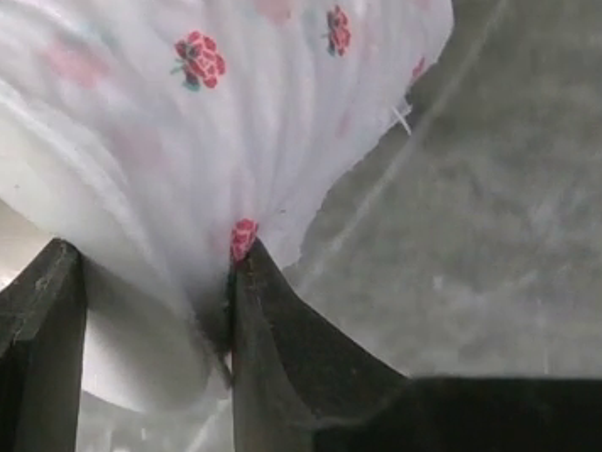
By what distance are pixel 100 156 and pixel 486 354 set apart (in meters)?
0.29

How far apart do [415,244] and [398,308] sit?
0.03 meters

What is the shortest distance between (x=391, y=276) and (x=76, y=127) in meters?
0.26

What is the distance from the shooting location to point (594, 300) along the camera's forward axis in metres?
0.37

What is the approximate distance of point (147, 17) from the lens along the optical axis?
0.12 metres

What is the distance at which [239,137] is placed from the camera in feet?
0.43

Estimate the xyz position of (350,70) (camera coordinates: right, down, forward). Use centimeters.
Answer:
(1.0, -3.2, 15.3)

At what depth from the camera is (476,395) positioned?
3.5 centimetres

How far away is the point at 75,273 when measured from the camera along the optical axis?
0.387 ft

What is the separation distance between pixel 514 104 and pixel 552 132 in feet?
0.07

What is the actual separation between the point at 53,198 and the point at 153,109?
0.02 m

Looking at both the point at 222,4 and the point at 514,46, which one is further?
the point at 514,46

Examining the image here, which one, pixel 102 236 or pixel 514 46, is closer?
pixel 102 236

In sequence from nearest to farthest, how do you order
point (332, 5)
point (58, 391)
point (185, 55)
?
point (58, 391)
point (185, 55)
point (332, 5)

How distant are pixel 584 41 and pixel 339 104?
0.806 ft

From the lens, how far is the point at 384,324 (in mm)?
362

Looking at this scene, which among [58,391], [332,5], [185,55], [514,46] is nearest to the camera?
[58,391]

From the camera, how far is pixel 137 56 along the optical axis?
0.385 ft

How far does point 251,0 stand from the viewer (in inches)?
5.15

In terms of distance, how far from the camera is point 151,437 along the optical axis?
357 millimetres

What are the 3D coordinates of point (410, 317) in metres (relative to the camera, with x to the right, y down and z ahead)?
(0.050, 0.042, 0.363)

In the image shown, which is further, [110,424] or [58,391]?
[110,424]

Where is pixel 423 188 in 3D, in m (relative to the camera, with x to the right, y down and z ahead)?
(0.056, -0.018, 0.357)
